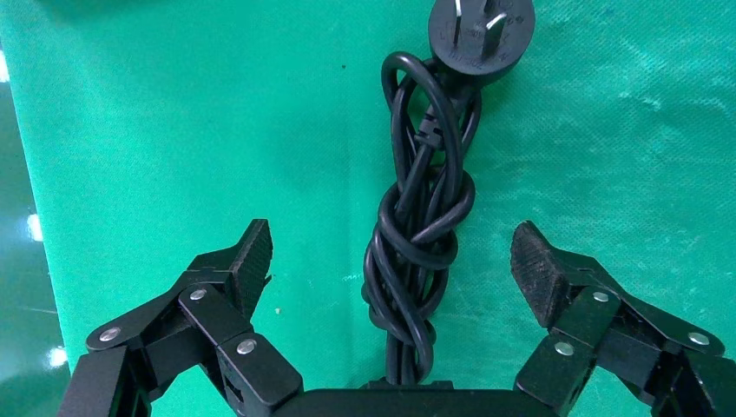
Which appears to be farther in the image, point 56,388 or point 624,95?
point 56,388

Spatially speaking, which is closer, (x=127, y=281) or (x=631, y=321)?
(x=631, y=321)

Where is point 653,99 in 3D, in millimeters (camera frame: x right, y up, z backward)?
(107, 43, -141)

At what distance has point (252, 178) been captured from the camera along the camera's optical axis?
20.9 cm

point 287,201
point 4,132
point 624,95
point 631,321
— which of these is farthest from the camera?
point 4,132

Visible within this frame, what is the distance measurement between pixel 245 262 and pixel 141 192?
0.154 meters

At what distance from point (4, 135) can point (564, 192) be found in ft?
1.220

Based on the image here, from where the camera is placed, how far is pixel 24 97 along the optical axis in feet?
0.844

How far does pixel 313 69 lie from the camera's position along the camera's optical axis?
18.4 cm

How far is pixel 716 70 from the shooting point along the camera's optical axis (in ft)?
0.439

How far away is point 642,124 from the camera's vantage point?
0.471ft

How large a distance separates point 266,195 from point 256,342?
13.0 centimetres

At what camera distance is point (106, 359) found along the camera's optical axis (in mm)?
84

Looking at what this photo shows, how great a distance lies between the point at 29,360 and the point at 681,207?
1.540 feet

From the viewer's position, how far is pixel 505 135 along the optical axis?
16.1 centimetres

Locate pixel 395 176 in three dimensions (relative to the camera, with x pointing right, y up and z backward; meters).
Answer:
(0.013, 0.017, -0.181)

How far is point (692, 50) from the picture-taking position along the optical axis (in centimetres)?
13.5
